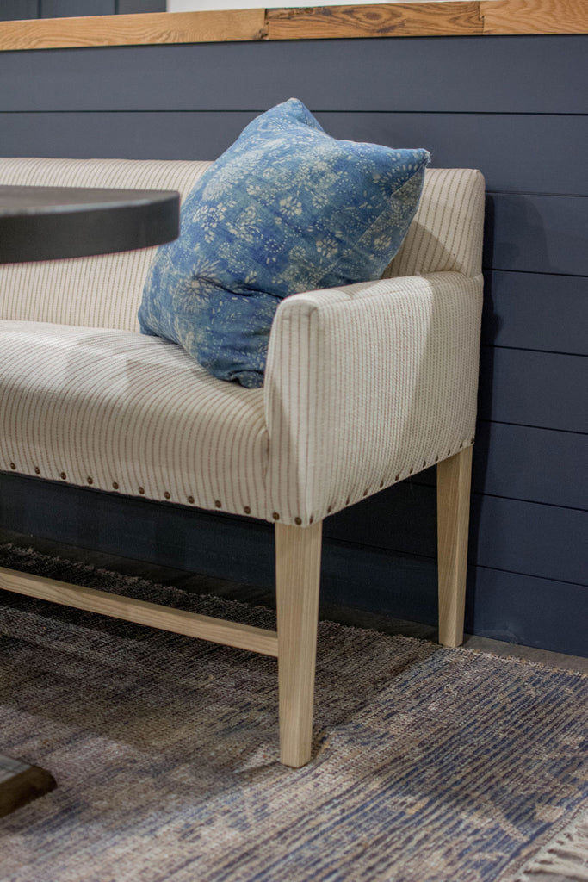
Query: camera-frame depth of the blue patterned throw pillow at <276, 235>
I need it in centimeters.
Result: Its depth is about 242.1 cm.
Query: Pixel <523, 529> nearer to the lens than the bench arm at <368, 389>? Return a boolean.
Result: False
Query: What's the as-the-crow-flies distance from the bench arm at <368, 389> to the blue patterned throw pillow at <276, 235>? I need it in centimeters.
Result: Somewhere around 27.9 cm.
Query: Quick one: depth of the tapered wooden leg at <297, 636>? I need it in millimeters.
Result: Roughly 2327 mm from the viewpoint.
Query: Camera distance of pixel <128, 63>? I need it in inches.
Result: It's about 123.3 in away.
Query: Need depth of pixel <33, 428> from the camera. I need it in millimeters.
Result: The camera is 2475 mm from pixel <33, 428>.
